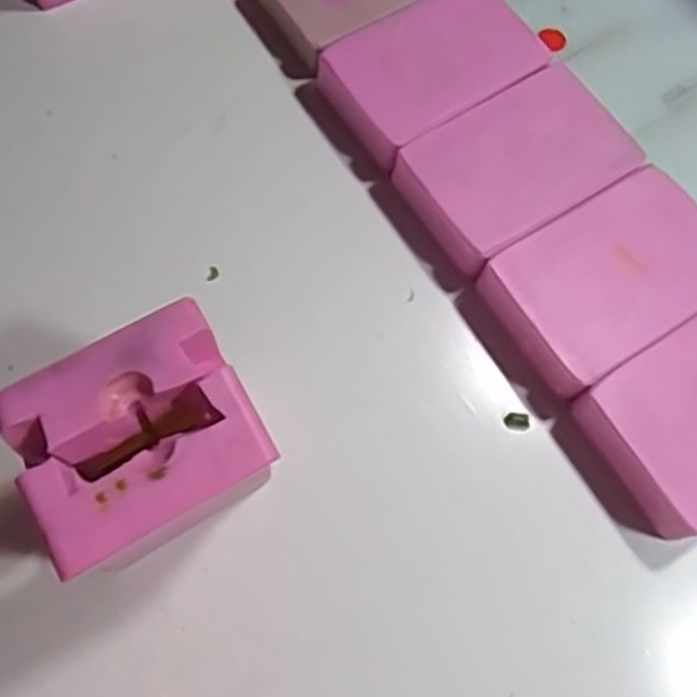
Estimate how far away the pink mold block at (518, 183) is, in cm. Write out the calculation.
Endpoints: (423, 223), (602, 104)
Actual size: about 7.1 cm
Size in the image = sqrt((602 - 423)^2 + (223 - 104)^2) = 215 px
Focal length: about 760 px
Depth = focal length * actual size / size in the image = 760 * 7.1 / 215 = 25.1 cm
